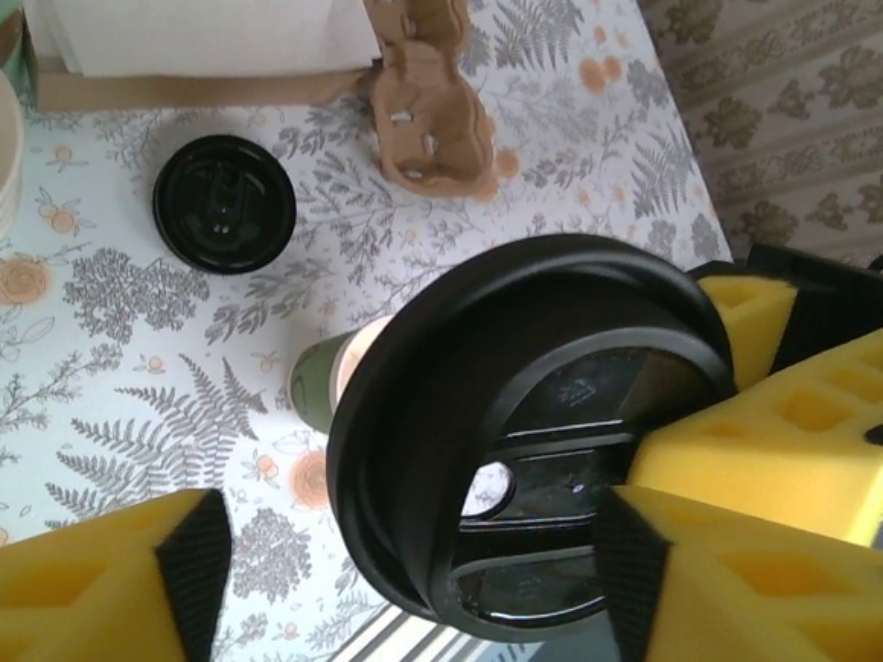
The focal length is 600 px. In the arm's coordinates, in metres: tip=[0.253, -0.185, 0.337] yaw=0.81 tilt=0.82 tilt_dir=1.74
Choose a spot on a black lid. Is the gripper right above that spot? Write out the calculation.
Black lid: at (224, 209)
Going straight down, the gripper lands at: (399, 510)
Gap right in the picture ≈ 0.047 m, after correcting for the viewing angle (in raw pixels, the point is left of the landing spot)
Gap up in the picture ≈ 0.145 m
Picture right, in the arm's axes = (cos(yaw), sin(yaw)) = (cos(0.81), sin(0.81)) = (0.689, 0.724)
Picture up, in the arm's axes = (-sin(yaw), cos(yaw)) = (-0.724, 0.689)
Move = gap right × picture right + gap up × picture up = 0.047 × (0.689, 0.724) + 0.145 × (-0.724, 0.689) = (-0.073, 0.134) m
New position = tip + move = (0.253, -0.185) + (-0.073, 0.134) = (0.180, -0.051) m
Length of the move = √((-0.073)² + 0.134²) = 0.153 m
Lined up (within 0.02 m)? 0.153 ≥ 0.02, so no
